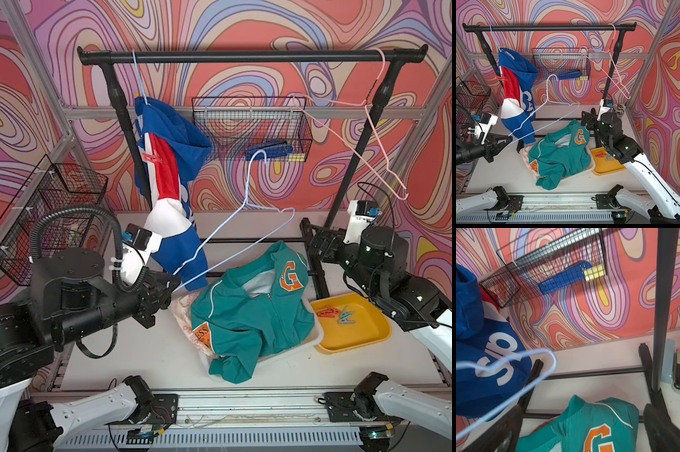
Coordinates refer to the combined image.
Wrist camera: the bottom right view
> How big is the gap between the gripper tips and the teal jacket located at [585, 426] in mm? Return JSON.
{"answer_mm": 192}
